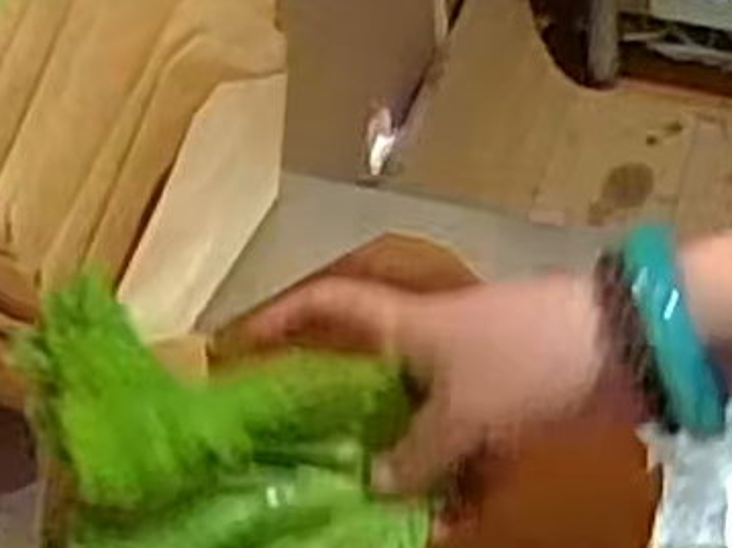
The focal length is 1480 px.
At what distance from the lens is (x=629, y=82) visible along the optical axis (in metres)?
1.91

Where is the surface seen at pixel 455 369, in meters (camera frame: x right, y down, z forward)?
(0.028, 0.030, 0.464)

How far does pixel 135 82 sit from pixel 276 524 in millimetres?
177

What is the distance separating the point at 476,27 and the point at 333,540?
1501 millimetres

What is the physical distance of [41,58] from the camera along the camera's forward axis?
52.5 cm

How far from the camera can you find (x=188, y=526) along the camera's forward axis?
481 mm

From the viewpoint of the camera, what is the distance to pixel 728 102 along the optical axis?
6.028 feet

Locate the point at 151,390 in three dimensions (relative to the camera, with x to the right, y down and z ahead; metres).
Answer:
(-0.066, 0.036, 0.469)

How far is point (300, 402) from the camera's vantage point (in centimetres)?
46.9

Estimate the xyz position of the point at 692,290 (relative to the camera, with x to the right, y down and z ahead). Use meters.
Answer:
(0.098, 0.005, 0.437)

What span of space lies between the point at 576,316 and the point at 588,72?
1.56 metres

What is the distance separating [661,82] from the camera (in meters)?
1.89

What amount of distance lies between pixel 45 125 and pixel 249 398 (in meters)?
0.14

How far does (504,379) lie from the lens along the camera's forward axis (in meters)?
0.45

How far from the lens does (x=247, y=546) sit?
49.3cm

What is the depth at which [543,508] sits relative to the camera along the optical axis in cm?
58.0

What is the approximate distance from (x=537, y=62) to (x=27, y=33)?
4.909ft

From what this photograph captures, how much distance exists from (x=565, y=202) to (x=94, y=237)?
3.918 feet
